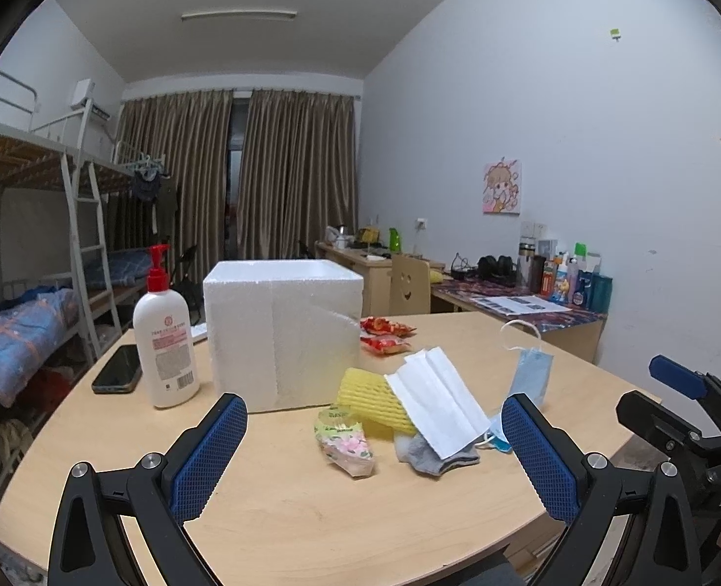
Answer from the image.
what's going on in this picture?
a gripper is reaching over a wooden table with assorted items on it, in a dorm-like room with bunk beds, desks and closed curtains.

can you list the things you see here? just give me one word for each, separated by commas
table, box, bottle, phone, mask, packets, curtains, bed, ladder, poster, headphones

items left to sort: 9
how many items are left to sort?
there are 9 items left to sort.

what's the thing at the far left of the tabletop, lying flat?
a black phone

The phone @ (119, 371) is less than 830 mm from camera, true? True or false?
True

